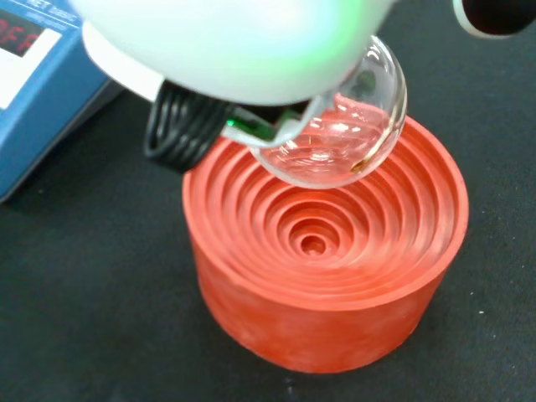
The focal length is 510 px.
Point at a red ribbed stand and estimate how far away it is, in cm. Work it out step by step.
Location: (321, 280)
Endpoints: (196, 265), (463, 234)
Size in the image = sqrt((463 - 196)^2 + (265 - 234)^2) = 269 px
Physical size ≈ 8.6 cm
Depth = focal length * physical size / size in the image = 510 * 8.6 / 269 = 16.3 cm
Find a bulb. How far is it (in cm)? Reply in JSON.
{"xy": [345, 142], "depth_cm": 14.6}
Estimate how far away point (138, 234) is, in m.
0.22
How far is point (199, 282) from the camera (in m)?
0.20
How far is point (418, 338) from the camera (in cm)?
19.1
